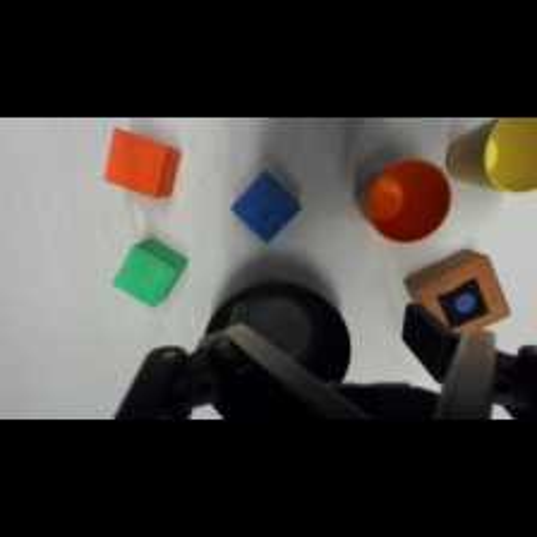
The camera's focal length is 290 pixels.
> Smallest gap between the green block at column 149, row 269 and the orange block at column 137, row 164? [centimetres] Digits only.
5.4
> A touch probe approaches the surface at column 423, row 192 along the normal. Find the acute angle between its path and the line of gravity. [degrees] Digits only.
84
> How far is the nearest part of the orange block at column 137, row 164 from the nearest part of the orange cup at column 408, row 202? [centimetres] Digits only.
19.7
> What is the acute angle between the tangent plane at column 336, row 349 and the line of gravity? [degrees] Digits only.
24
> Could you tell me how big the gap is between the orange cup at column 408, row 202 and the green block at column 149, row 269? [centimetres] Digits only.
20.6
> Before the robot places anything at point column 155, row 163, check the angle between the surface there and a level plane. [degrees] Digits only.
2
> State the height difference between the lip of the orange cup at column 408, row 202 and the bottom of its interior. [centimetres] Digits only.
7.5
